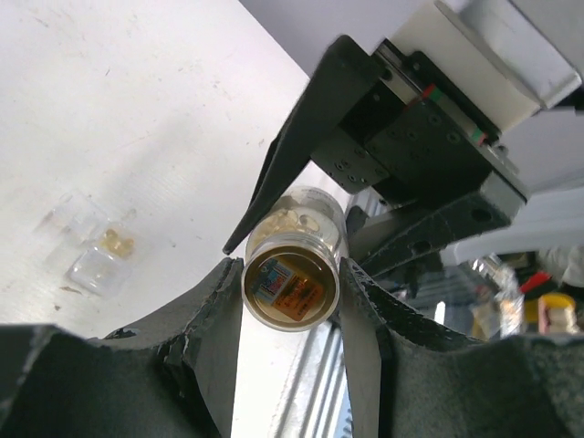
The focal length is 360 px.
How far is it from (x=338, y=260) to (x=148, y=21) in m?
0.424

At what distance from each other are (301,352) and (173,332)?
1.208ft

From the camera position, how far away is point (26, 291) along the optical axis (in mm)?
271

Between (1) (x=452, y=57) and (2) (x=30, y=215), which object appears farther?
(2) (x=30, y=215)

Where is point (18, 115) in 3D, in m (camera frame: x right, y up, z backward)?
(-0.236, 0.093, -0.305)

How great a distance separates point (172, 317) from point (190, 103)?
0.392 metres

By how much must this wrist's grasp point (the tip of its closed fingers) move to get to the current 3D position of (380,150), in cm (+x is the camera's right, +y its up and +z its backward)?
(4.2, 5.3, -2.1)

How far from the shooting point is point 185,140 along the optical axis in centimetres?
40.7

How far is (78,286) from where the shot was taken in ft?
0.962

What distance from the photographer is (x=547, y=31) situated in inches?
3.30

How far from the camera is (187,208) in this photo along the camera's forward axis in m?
0.381

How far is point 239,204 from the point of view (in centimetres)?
42.7

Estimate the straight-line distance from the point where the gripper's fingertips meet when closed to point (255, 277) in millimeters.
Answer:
37

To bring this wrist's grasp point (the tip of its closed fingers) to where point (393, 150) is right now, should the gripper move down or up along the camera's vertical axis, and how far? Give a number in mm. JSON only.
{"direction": "up", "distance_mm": 52}

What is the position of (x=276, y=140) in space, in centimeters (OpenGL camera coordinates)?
(-1.0, 4.9, -21.3)

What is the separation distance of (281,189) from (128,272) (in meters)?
0.217

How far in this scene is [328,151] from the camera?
202mm

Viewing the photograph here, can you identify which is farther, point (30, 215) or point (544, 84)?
point (30, 215)

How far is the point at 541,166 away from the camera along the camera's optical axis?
645 millimetres

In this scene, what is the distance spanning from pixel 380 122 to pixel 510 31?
0.080 metres

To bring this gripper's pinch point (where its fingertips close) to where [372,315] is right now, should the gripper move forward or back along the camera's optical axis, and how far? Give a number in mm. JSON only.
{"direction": "back", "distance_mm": 62}

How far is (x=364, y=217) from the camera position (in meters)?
0.560

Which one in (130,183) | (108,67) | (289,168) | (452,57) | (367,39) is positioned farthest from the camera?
(367,39)

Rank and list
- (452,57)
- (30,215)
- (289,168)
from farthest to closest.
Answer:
(30,215), (289,168), (452,57)

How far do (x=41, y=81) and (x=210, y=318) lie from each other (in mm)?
356

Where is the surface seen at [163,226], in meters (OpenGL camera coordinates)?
(-0.129, -0.004, -0.358)
